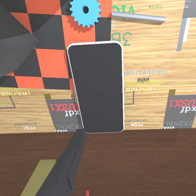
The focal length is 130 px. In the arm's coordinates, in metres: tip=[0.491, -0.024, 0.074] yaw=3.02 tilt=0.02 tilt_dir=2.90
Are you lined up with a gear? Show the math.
Gear: pixel (87, 17)
Where the gripper would land: (131, 79)
Offset right in the image ≈ -0.055 m
Offset up in the image ≈ 0.078 m
Image right, in the arm's axes = (cos(yaw), sin(yaw)) = (cos(3.02), sin(3.02)) = (-0.993, 0.121)
Image up, in the arm's axes = (-sin(yaw), cos(yaw)) = (-0.121, -0.993)
Move = offset right × image right + offset up × image up = -0.055 × (-0.993, 0.121) + 0.078 × (-0.121, -0.993) = (0.045, -0.084) m
Goal = tip + move = (0.491, -0.024) + (0.045, -0.084) = (0.536, -0.108) m
Length of the move = √(0.045² + (-0.084)²) = 0.095 m
Lined up (within 0.02 m)? 0.095 ≥ 0.02, so no
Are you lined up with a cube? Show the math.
Cube: pixel (3, 41)
Where the gripper would land: (131, 79)
Offset right in the image ≈ -0.124 m
Offset up in the image ≈ 0.058 m
Image right, in the arm's axes = (cos(yaw), sin(yaw)) = (cos(3.02), sin(3.02)) = (-0.993, 0.121)
Image up, in the arm's axes = (-sin(yaw), cos(yaw)) = (-0.121, -0.993)
Move = offset right × image right + offset up × image up = -0.124 × (-0.993, 0.121) + 0.058 × (-0.121, -0.993) = (0.116, -0.073) m
Goal = tip + move = (0.491, -0.024) + (0.116, -0.073) = (0.607, -0.097) m
Length of the move = √(0.116² + (-0.073)²) = 0.137 m
Lined up (within 0.02 m)? 0.137 ≥ 0.02, so no
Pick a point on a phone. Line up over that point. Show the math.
Phone: pixel (98, 84)
Where the gripper would land: (131, 79)
Offset right in the image ≈ -0.047 m
Offset up in the image ≈ -0.004 m
Image right, in the arm's axes = (cos(yaw), sin(yaw)) = (cos(3.02), sin(3.02)) = (-0.993, 0.121)
Image up, in the arm's axes = (-sin(yaw), cos(yaw)) = (-0.121, -0.993)
Move = offset right × image right + offset up × image up = -0.047 × (-0.993, 0.121) + (-0.004) × (-0.121, -0.993) = (0.047, -0.002) m
Goal = tip + move = (0.491, -0.024) + (0.047, -0.002) = (0.538, -0.026) m
Length of the move = √(0.047² + (-0.002)²) = 0.047 m
Lined up before moving (within 0.02 m)? 0.047 ≥ 0.02, so no
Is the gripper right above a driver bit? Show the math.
Driver bit: pixel (138, 16)
Where the gripper would land: (131, 79)
Offset right in the image ≈ 0.004 m
Offset up in the image ≈ 0.078 m
Image right, in the arm's axes = (cos(yaw), sin(yaw)) = (cos(3.02), sin(3.02)) = (-0.993, 0.121)
Image up, in the arm's axes = (-sin(yaw), cos(yaw)) = (-0.121, -0.993)
Move = offset right × image right + offset up × image up = 0.004 × (-0.993, 0.121) + 0.078 × (-0.121, -0.993) = (-0.013, -0.077) m
Goal = tip + move = (0.491, -0.024) + (-0.013, -0.077) = (0.478, -0.101) m
Length of the move = √((-0.013)² + (-0.077)²) = 0.078 m
Lined up (within 0.02 m)? 0.078 ≥ 0.02, so no
